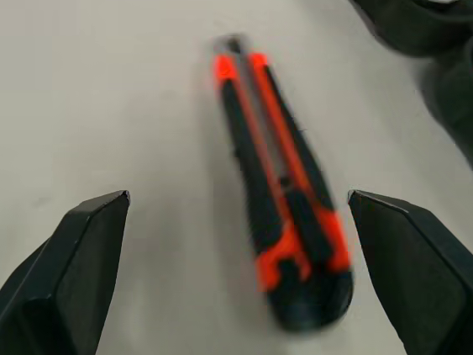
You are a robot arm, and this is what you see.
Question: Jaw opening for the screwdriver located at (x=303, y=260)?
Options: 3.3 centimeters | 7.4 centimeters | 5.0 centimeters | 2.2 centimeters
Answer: 3.3 centimeters

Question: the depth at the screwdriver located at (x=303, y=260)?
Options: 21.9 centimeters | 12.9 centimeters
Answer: 12.9 centimeters

